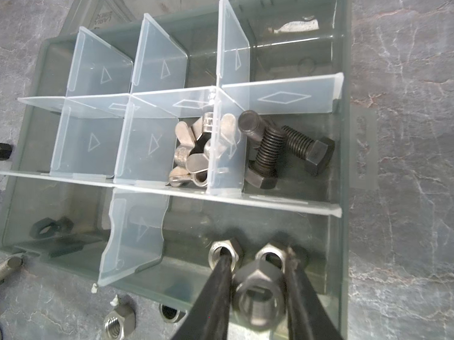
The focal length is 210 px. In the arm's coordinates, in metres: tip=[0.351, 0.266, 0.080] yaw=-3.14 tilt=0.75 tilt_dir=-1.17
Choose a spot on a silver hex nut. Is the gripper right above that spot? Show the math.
Silver hex nut: pixel (259, 294)
Where the gripper would land: (254, 268)
Gap right in the picture ~ 0.003 m
Gap up in the picture ~ -0.009 m
Picture right, in the arm's axes = (cos(yaw), sin(yaw)) = (cos(-3.14), sin(-3.14)) = (-1.000, -0.002)
Picture up, in the arm's axes = (-sin(yaw), cos(yaw)) = (0.002, -1.000)
Move = gap right * picture right + gap up * picture up = 0.003 * (-1.000, -0.002) + (-0.009) * (0.002, -1.000) = (-0.003, 0.009) m
New position = tip + move = (0.351, 0.266) + (-0.003, 0.009) = (0.348, 0.275) m
Length of the move = sqrt((-0.003)**2 + 0.009**2) = 0.009 m
Lined up (within 0.02 m)? 0.009 < 0.02, so yes
